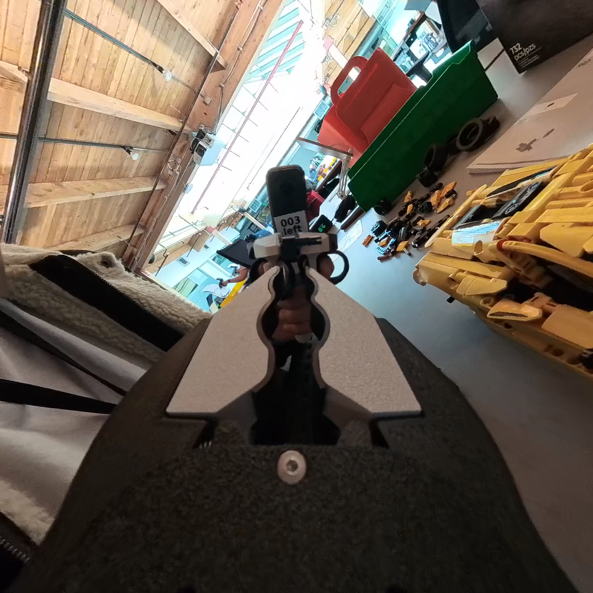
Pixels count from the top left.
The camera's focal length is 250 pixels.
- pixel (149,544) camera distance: 1.6 inches
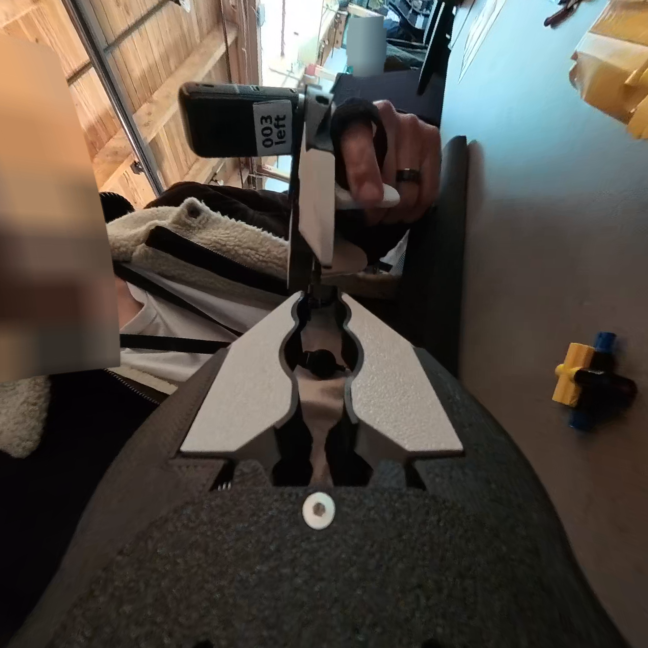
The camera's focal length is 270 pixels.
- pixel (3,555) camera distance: 8.0 inches
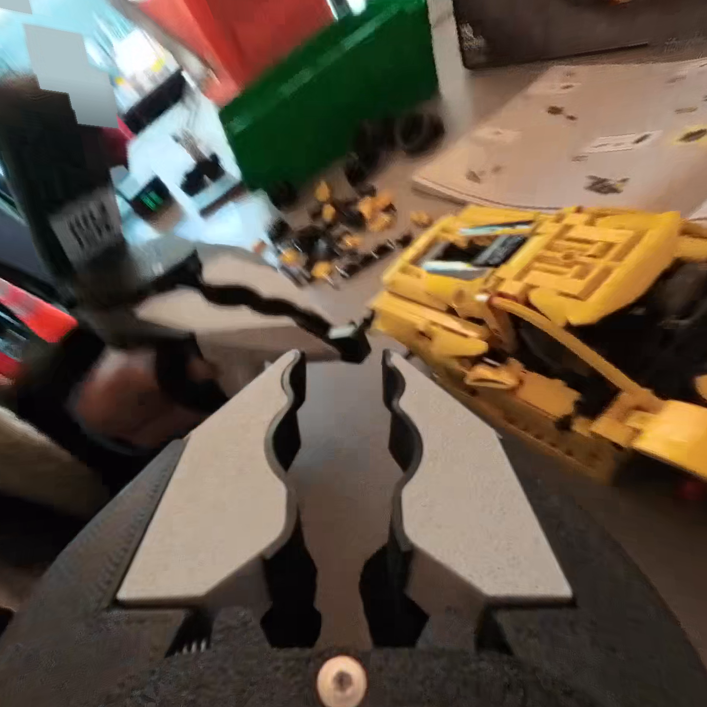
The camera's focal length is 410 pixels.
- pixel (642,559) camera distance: 6.2 inches
